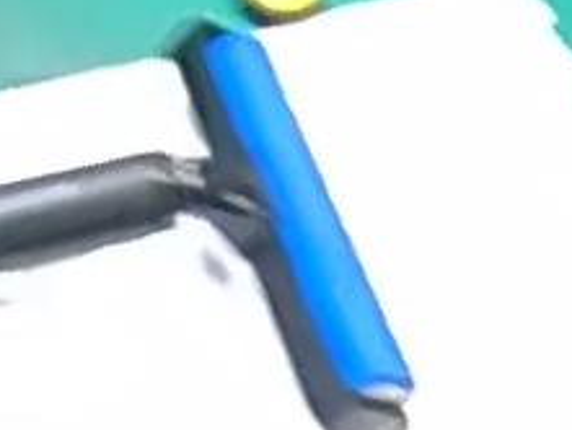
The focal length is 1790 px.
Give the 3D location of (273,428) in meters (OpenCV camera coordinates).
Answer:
(-0.004, 0.069, 0.578)

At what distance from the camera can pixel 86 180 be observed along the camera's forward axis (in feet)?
1.769

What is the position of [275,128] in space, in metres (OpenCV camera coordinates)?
(-0.004, -0.029, 0.596)

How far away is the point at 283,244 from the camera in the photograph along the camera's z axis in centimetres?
54.9

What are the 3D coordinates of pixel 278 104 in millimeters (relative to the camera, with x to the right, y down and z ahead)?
(-3, -38, 616)

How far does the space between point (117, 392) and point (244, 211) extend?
71mm

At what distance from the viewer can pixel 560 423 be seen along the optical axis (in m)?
0.608

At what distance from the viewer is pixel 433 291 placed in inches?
24.49

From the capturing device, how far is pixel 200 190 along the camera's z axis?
54.6 centimetres

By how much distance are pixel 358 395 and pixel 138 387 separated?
82mm

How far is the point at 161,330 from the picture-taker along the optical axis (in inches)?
22.49

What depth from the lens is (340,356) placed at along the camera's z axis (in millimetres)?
530

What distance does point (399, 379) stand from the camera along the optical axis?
53.7 centimetres

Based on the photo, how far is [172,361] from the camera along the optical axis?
571mm

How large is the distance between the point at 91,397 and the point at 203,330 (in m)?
0.042
